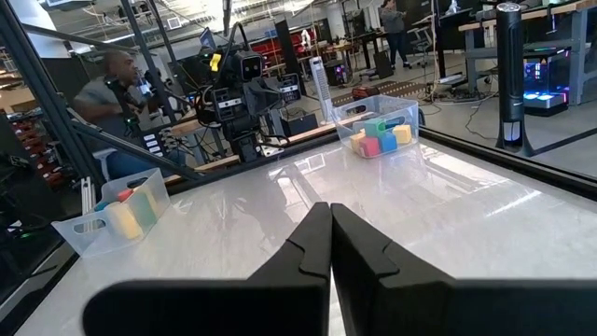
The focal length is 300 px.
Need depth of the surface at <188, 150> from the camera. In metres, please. 2.134
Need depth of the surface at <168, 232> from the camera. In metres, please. 0.553
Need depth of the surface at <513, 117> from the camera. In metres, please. 2.108
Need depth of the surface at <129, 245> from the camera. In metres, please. 0.547
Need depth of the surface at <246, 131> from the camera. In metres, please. 0.737
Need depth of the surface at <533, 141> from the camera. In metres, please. 2.261
